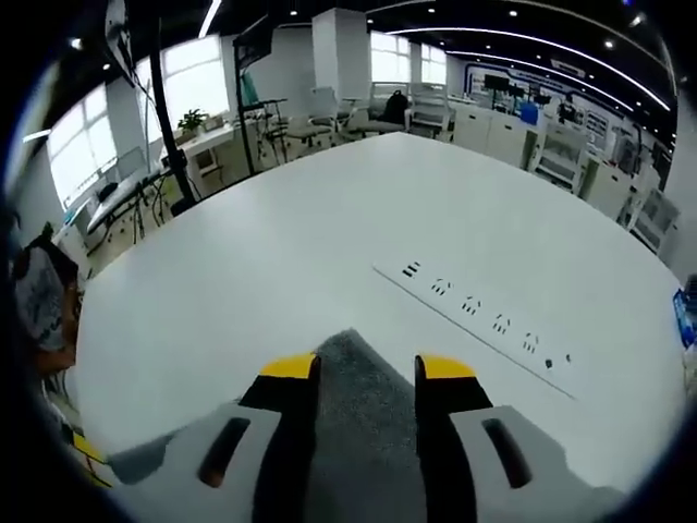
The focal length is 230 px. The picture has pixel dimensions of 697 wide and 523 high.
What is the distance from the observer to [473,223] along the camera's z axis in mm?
340

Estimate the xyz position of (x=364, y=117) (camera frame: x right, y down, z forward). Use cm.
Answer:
(4.8, -170.5, 248.4)

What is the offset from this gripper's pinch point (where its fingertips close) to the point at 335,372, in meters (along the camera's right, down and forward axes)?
(-0.031, 0.039, 0.041)

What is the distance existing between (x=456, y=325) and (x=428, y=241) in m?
0.134

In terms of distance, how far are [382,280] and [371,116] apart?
2.722m

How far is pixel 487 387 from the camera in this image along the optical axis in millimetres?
160

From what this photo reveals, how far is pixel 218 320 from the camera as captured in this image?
0.223 metres

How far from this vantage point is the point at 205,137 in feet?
5.081

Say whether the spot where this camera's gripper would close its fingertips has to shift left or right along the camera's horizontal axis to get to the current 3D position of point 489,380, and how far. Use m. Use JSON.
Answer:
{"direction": "right", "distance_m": 0.107}

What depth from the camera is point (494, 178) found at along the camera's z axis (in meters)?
0.483

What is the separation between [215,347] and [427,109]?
107.56 inches

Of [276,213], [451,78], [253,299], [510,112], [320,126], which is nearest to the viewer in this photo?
[253,299]

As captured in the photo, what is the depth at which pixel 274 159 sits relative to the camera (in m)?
2.837

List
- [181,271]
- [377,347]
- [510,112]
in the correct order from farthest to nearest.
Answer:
[510,112]
[181,271]
[377,347]

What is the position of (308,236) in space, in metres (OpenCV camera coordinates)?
(-0.075, -0.027, 0.331)

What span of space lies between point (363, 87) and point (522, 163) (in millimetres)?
3195

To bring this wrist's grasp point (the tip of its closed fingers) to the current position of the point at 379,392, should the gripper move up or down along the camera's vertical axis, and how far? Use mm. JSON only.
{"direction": "down", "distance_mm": 51}

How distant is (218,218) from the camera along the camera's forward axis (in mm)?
392

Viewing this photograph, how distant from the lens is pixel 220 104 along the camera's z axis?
2.920 m

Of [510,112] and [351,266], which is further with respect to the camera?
[510,112]

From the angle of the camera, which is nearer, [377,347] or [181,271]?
[377,347]

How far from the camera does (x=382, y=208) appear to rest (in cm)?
37.9

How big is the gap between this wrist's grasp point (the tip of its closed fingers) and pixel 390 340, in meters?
0.085

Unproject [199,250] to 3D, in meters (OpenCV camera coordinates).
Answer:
(-0.272, -0.009, 0.322)

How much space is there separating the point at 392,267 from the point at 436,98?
8.466 ft

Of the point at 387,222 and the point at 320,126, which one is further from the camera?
the point at 320,126

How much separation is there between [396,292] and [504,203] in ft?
1.064
